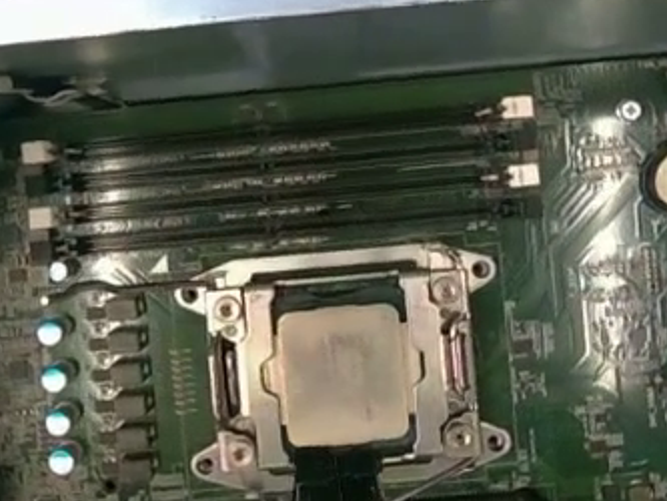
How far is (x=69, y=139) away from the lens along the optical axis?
25.0cm

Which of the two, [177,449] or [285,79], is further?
[177,449]

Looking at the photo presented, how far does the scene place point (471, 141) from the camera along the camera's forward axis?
0.829ft

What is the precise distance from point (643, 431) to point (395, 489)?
0.082 metres

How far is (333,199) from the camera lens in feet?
0.837

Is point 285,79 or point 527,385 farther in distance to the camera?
point 527,385

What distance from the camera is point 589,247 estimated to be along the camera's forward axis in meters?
0.261

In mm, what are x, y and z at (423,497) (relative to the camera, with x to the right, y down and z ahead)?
(28, 78, 264)

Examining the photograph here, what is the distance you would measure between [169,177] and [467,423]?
0.122 m

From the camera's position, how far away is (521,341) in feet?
0.860

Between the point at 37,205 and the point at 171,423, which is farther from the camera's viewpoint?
the point at 171,423

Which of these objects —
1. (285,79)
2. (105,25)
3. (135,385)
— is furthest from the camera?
(135,385)

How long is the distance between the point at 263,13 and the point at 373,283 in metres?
0.156

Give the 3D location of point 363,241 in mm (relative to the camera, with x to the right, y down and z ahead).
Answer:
(9, -3, 257)

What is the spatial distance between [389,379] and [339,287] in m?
0.032

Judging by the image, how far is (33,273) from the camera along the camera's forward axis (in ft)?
0.829

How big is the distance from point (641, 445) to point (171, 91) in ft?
0.616

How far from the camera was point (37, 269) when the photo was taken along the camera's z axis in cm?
25.3

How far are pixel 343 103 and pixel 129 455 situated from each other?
0.133 meters

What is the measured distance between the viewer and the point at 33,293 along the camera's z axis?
0.839 ft

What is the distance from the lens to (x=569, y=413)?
265mm

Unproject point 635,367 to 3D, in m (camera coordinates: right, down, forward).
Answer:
(0.096, 0.037, 0.264)

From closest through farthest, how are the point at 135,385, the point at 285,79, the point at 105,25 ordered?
the point at 105,25
the point at 285,79
the point at 135,385
